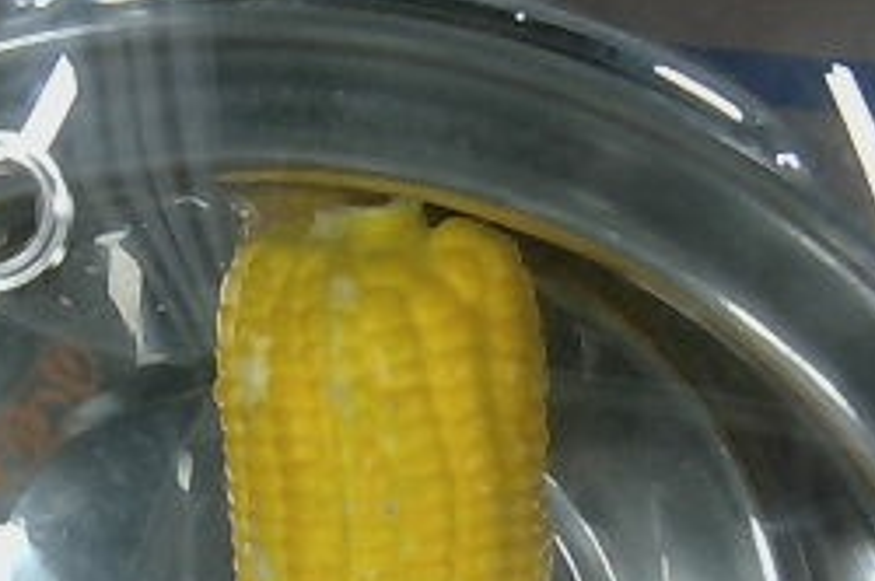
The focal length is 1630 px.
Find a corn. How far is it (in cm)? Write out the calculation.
Position in the image: (376, 330)
Opposite edges: (230, 480), (542, 474)
Size in the image = √((542 - 230)² + (480 - 474)²) = 312 px
Actual size ≈ 4.7 cm
Depth = focal length · actual size / size in the image = 1630 · 4.7 / 312 = 24.6 cm
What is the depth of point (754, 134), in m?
0.20
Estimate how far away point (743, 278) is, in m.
0.20
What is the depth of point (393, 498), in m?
0.24
